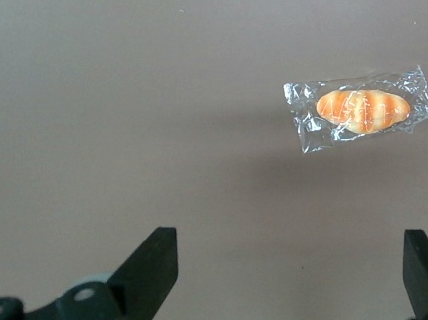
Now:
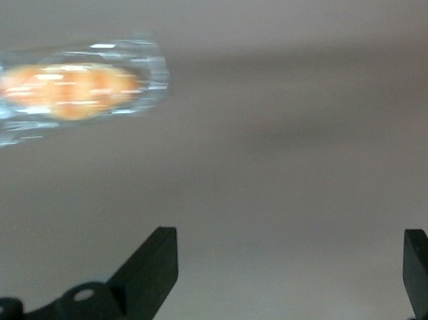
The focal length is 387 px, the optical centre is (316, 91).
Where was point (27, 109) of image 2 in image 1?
[337, 124]
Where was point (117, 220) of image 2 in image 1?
[379, 219]
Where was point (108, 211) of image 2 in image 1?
[373, 211]
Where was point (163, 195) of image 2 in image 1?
[417, 201]
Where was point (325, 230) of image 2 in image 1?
out of view
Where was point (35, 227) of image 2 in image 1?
[319, 219]
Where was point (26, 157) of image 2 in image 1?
[322, 162]
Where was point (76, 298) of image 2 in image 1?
on the gripper
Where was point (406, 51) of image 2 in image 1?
out of view
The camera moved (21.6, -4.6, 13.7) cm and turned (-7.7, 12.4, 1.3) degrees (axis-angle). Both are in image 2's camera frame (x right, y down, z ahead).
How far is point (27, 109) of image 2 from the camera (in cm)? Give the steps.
Same point in image 1: (337, 124)
Lens distortion: small
With the camera's turn undone = (337, 124) rotated by (7.7, -12.4, -1.3) degrees = (253, 72)
Parallax in x = 253 - 27 = 226 px
Pixels from centre = 253 - 316 = -63 px
Depth = (focal length · move right - pixels from centre · move ahead) / parallax = (387 · 21.6 - (-63) · 13.7) / 226 = (8359.2 - (-863.1)) / 226 = 9222.3 / 226 = 40.8 cm
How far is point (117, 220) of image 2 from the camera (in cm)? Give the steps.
Same point in image 1: (379, 219)
Lens distortion: small
With the camera's turn undone = (379, 219) rotated by (7.7, -12.4, -1.3) degrees = (296, 162)
Parallax in x = 296 - 117 = 179 px
Pixels from centre = 296 - 316 = -20 px
Depth = (focal length · move right - pixels from centre · move ahead) / parallax = (387 · 21.6 - (-20) · 13.7) / 179 = (8359.2 - (-274)) / 179 = 8633.2 / 179 = 48.2 cm
